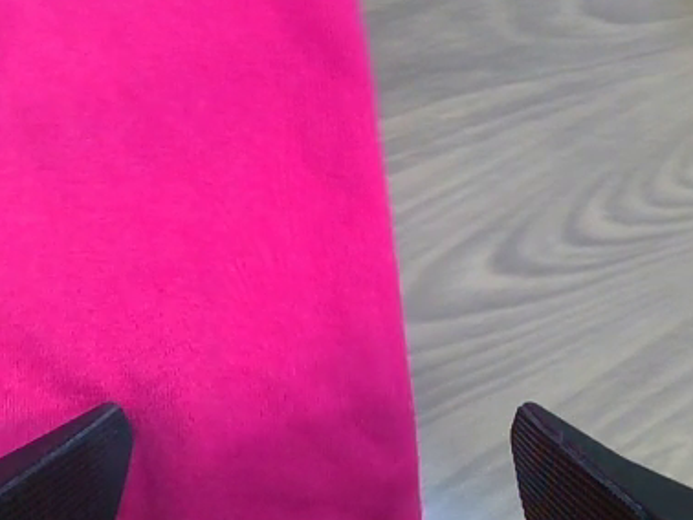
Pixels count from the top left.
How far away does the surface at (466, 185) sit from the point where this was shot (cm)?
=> 21.1
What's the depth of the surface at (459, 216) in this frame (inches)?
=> 8.2
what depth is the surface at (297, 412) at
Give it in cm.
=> 16.9
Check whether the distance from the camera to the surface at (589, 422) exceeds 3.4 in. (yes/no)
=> yes
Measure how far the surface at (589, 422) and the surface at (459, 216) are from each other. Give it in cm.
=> 7.1
